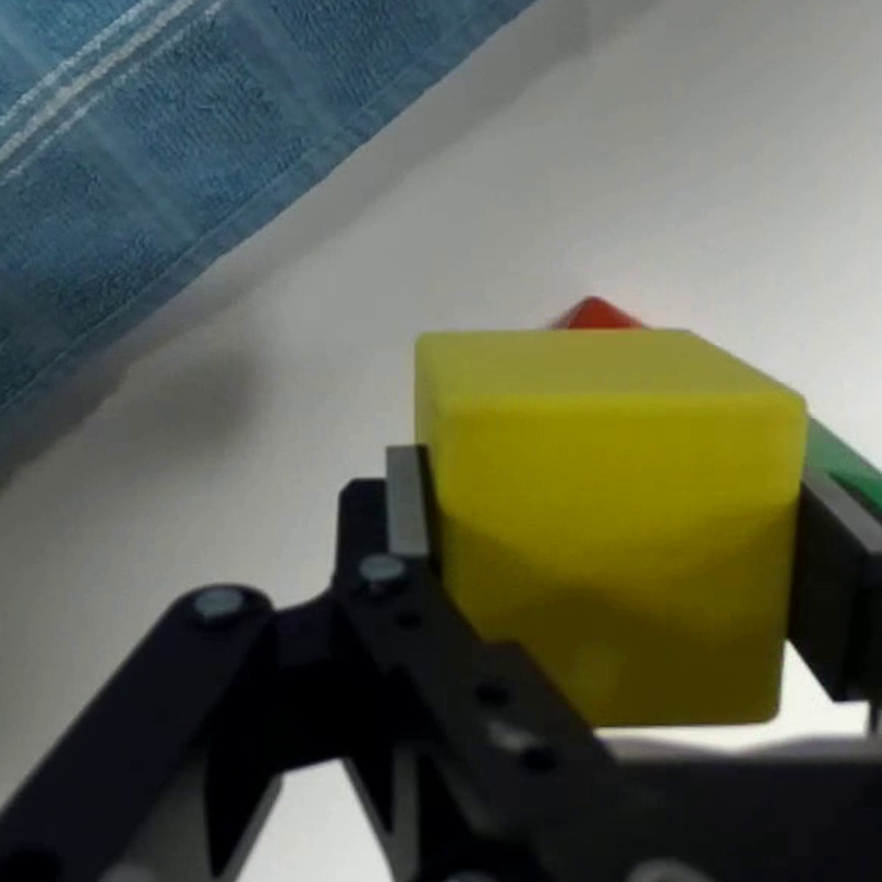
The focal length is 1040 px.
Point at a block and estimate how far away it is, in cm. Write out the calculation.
Pixel: (612, 437)
Endpoints: (438, 527), (793, 527)
Size in pixels = 793 - 438 = 355 px
True size ≈ 4.9 cm
Distance = focal length × true size / size in pixels = 1040 × 4.9 / 355 = 14.4 cm
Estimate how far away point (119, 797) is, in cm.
8.9
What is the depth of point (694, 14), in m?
0.299
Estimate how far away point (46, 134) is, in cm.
27.4
